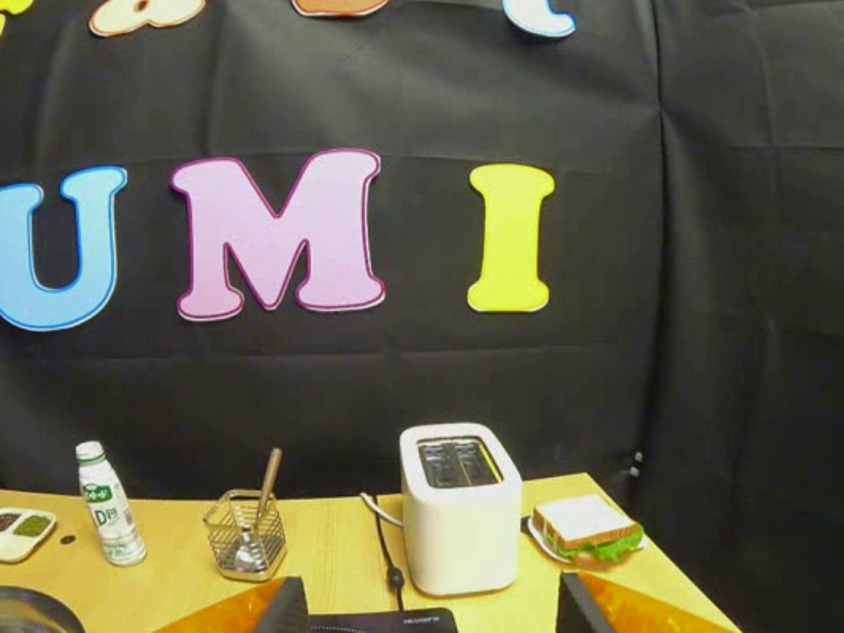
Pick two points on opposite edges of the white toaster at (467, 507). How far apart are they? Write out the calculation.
True size ~ 12.8 cm
Edge pixels: (404, 510), (521, 505)
Apparent size = sqrt((521 - 404)**2 + (510 - 505)**2) = 117 px
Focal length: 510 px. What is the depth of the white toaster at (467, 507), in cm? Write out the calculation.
Distance = focal length * true size / apparent size = 510 * 12.8 / 117 = 55.8 cm
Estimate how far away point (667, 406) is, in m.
1.04
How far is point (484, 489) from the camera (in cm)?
53.6
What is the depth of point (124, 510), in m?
0.60
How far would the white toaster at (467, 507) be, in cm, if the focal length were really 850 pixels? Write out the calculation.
Distance = focal length * true size / apparent size = 850 * 12.8 / 117 = 93.0 cm
